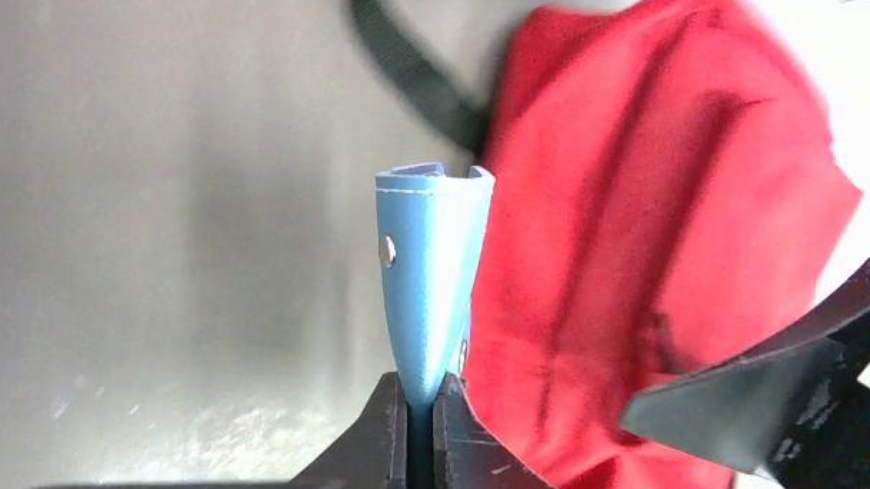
Question: If this photo were printed as a transparency, would the bag at pixel (643, 228) appear on the right or left when viewed face-up?
Answer: right

Question: Would the bag at pixel (643, 228) sit on the right once the photo is rotated through 180 degrees?
Answer: no

